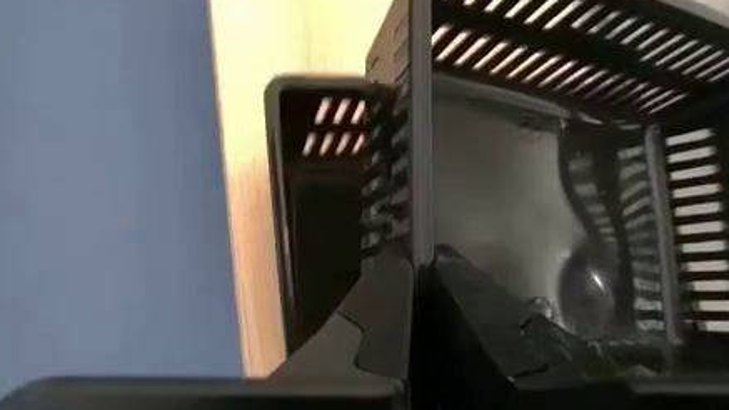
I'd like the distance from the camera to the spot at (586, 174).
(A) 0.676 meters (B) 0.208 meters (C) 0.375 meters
B
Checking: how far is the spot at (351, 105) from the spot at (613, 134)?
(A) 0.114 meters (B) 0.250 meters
A
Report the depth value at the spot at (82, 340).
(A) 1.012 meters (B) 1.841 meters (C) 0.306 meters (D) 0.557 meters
C
